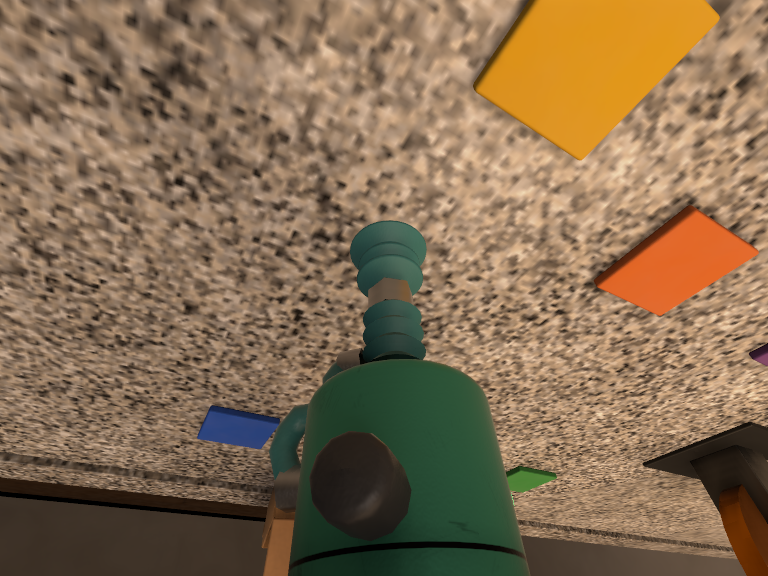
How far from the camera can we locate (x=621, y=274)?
25.1cm

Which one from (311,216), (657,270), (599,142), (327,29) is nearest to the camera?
(327,29)

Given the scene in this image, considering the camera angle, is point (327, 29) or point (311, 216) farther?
point (311, 216)

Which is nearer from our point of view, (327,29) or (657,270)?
(327,29)

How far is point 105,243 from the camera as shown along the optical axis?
23.0 centimetres

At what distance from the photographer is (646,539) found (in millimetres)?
847

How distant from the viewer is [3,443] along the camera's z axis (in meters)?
0.421

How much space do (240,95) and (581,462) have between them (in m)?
0.577

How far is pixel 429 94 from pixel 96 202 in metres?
0.188

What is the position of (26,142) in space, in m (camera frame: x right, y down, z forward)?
(-0.174, -0.071, 0.186)

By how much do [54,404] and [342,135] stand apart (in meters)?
0.391

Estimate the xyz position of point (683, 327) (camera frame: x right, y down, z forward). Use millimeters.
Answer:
(242, 32, 307)

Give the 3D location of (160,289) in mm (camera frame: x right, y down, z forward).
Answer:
(-152, 1, 259)

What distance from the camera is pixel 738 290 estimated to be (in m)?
0.278

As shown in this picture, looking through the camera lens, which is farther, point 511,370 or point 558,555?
point 558,555

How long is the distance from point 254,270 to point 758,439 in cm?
61.4

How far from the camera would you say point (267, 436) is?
41.0cm

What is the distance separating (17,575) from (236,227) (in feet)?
14.953

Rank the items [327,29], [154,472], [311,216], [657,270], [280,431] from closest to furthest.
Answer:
1. [280,431]
2. [327,29]
3. [311,216]
4. [657,270]
5. [154,472]

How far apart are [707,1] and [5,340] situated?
47.1 cm

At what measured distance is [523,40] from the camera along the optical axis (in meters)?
0.154

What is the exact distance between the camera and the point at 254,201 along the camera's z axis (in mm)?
213

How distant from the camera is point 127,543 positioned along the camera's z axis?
3414mm
